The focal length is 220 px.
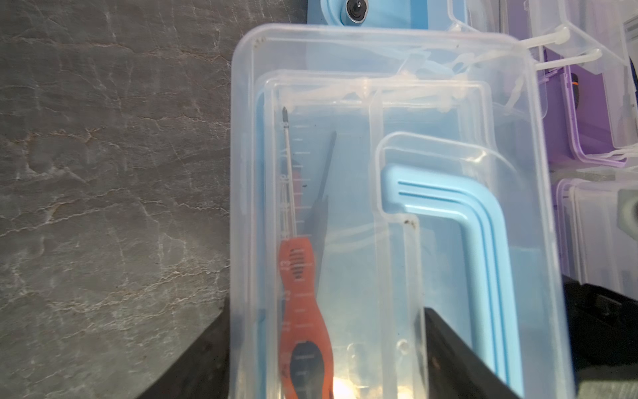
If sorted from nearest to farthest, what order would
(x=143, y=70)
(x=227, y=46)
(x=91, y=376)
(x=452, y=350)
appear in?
(x=452, y=350) < (x=91, y=376) < (x=143, y=70) < (x=227, y=46)

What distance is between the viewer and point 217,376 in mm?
76

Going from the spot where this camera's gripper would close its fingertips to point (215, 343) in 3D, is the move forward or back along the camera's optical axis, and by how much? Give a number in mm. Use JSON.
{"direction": "back", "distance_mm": 21}

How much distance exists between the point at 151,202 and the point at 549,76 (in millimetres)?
495

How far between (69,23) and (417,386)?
30.8 cm

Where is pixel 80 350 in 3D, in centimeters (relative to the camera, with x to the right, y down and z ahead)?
(-16.5, 9.9, 15.3)

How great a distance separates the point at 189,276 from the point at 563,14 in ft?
1.15

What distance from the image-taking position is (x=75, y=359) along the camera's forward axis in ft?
0.50

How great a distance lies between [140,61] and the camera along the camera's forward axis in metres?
0.18

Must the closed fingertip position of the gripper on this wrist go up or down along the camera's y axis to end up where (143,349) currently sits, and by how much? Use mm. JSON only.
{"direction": "down", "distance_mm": 56}

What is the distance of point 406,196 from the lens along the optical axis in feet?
0.30

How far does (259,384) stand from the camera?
0.07m

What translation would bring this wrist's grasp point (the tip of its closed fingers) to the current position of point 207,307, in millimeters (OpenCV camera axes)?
(-92, 34, 87)

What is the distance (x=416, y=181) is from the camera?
0.09 m

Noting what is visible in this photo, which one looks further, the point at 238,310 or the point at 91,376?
the point at 91,376

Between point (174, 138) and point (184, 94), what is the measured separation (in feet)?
0.12

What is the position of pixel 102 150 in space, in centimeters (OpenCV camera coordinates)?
(-16.5, -3.2, 16.8)

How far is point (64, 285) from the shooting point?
0.15m

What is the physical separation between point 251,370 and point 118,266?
15.8 cm

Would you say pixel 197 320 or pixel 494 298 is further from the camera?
pixel 197 320

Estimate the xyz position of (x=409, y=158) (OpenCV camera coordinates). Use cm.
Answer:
(4.0, -1.6, 9.9)

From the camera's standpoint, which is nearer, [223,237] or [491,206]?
[491,206]

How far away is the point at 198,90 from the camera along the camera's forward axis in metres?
0.20

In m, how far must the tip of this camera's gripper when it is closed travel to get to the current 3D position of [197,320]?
0.14

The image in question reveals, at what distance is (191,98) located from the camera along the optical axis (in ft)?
0.64

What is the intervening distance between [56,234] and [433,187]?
0.785 feet

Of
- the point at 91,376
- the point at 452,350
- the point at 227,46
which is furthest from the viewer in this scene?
the point at 227,46
